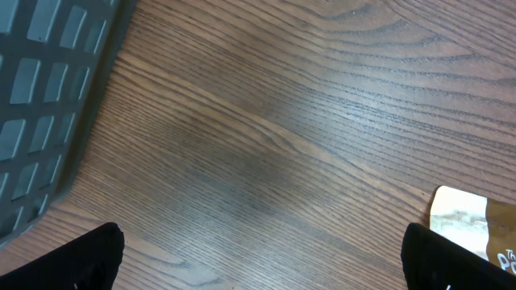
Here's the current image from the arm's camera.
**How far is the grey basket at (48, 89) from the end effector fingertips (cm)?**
16.4 centimeters

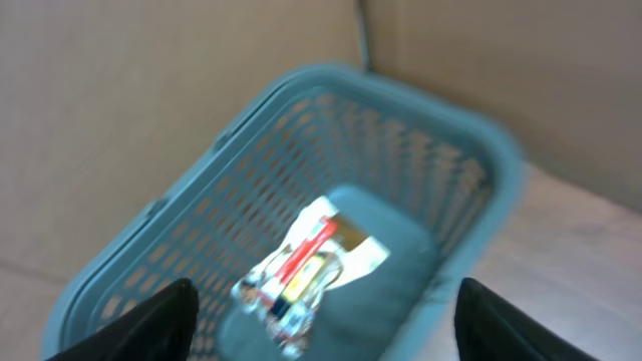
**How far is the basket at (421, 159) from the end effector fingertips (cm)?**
34.0 centimeters

